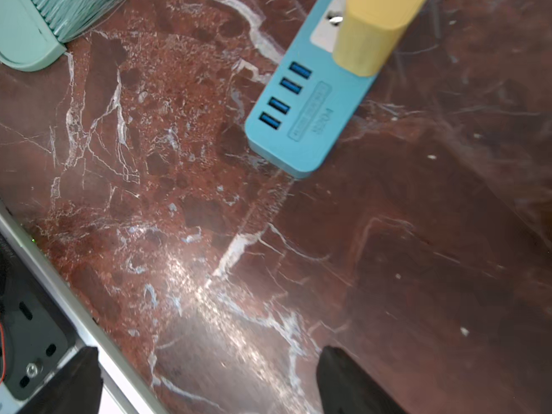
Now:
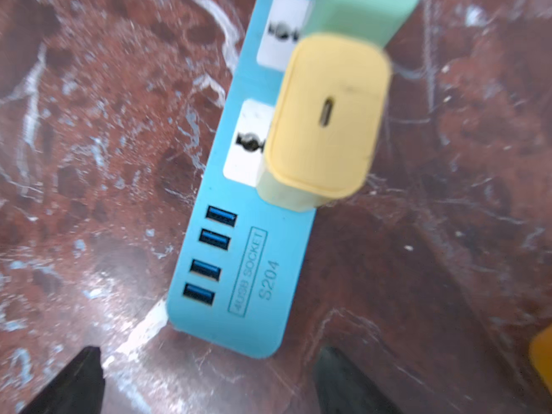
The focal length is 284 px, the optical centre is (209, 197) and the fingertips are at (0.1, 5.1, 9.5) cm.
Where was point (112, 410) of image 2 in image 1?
[217, 316]
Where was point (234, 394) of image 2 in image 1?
[303, 292]
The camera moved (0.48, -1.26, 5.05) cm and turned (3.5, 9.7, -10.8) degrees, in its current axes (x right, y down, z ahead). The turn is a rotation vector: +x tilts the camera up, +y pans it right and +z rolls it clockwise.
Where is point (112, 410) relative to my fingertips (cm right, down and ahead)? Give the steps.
Same point in image 1: (217, 316)
Lens distortion: small
Corrected for the turn = (217, 316) rotated by (-3.5, -9.7, 10.8) degrees = (143, 334)
Parallax in y = 334 − 410 = -76 px
Pixels from centre = 334 − 197 = 137 px
Depth = (focal length × move down − pixels from centre × move ahead) ÷ parallax = (284 × (-1.26) − 137 × 5.05) ÷ (-76) = (-357.84 − 691.85) ÷ (-76) = -1049.69 ÷ (-76) = 13.8 cm
Right of the camera ≈ -4.7 cm
Down from the camera ≈ 9.7 cm
Offset = (right, down, depth) − fingertips = (-4.7, 9.7, 13.8) − (0.1, 5.1, 9.5) = (-4.8, 4.6, 4.3) cm
Between the fingers? no
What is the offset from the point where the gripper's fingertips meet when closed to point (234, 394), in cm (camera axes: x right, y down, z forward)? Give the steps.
Same point in image 1: (303, 292)
Lens distortion: small
Corrected for the turn = (303, 292) rotated by (-3.5, -9.7, 10.8) degrees = (233, 319)
Parallax in y = 319 − 394 = -75 px
Pixels from centre = 319 − 197 = 122 px
Depth = (focal length × move down − pixels from centre × move ahead) ÷ parallax = (284 × (-1.26) − 122 × 5.05) ÷ (-75) = (-357.84 − 616.1) ÷ (-75) = -973.94 ÷ (-75) = 13.0 cm
Right of the camera ≈ 1.2 cm
Down from the camera ≈ 8.4 cm
Offset = (right, down, depth) − fingertips = (1.2, 8.4, 13.0) − (0.1, 5.1, 9.5) = (1.1, 3.3, 3.5) cm
Between the fingers? no
